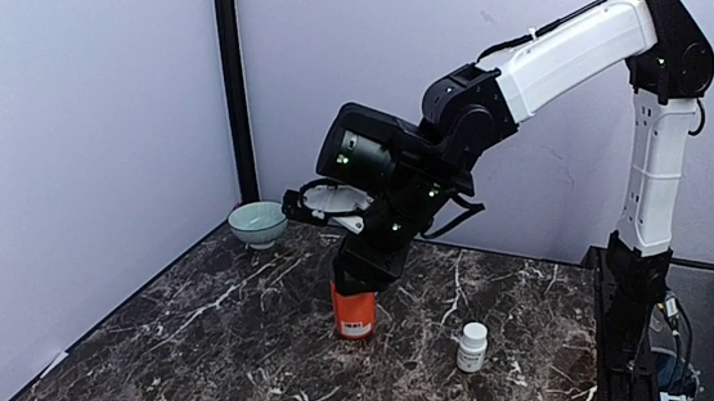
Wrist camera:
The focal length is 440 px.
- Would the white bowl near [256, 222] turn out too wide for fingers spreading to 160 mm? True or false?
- false
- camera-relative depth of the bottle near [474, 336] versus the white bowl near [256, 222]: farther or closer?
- closer
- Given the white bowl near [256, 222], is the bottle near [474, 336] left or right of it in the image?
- right
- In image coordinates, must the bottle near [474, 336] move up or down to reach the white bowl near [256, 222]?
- up
